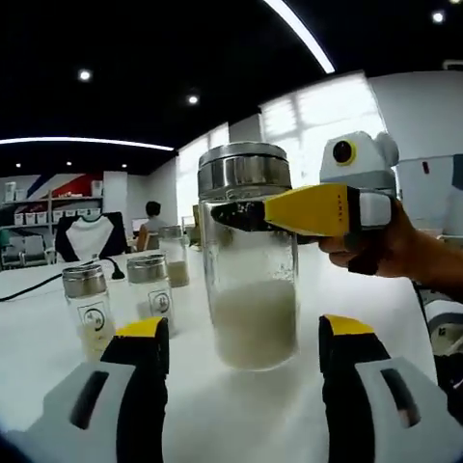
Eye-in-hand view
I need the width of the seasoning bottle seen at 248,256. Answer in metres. 0.047 m
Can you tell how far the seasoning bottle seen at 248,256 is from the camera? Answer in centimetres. 9.1 cm
